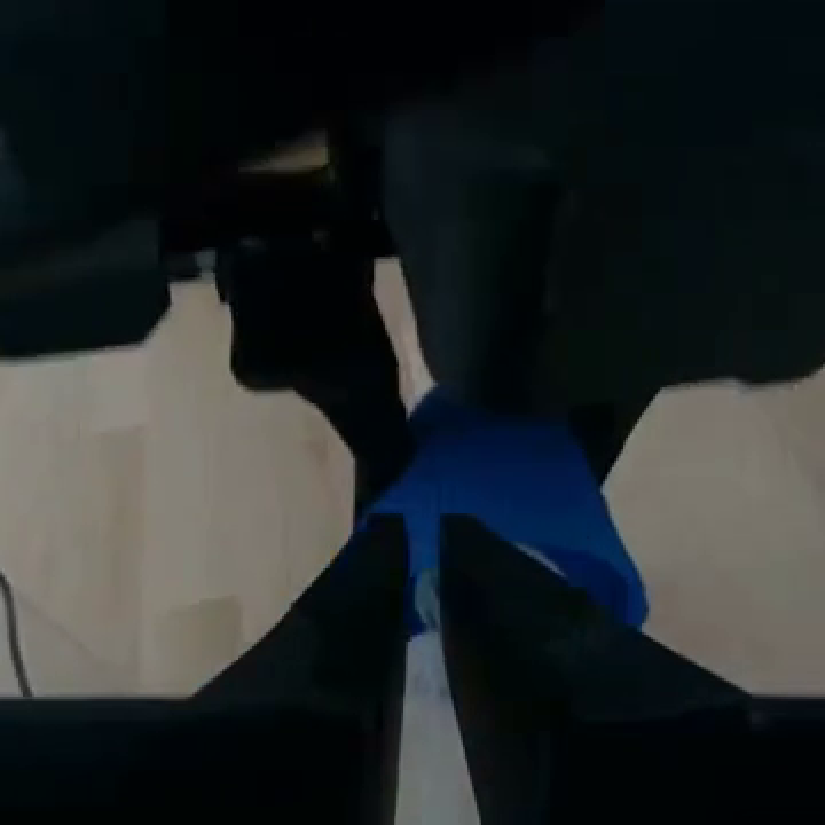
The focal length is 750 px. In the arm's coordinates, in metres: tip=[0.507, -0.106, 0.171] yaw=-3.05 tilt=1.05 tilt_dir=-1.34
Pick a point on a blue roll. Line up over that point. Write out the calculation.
Blue roll: pixel (521, 509)
Spot straight below the gripper: (511, 800)
Error right in the image ≈ 0.015 m
Error up in the image ≈ 0.018 m
Image right, in the arm's axes = (cos(yaw), sin(yaw)) = (cos(-3.05), sin(-3.05)) = (-0.996, -0.091)
Image up, in the arm's axes = (-sin(yaw), cos(yaw)) = (0.091, -0.996)
Move = error right · image right + error up · image up = 0.015 · (-0.996, -0.091) + 0.018 · (0.091, -0.996) = (-0.013, -0.019) m
New position = tip + move = (0.507, -0.106) + (-0.013, -0.019) = (0.494, -0.125) m
Length of the move = √((-0.013)² + (-0.019)²) = 0.023 m
Lined up already (within 0.02 m)? 0.023 ≥ 0.02, so no
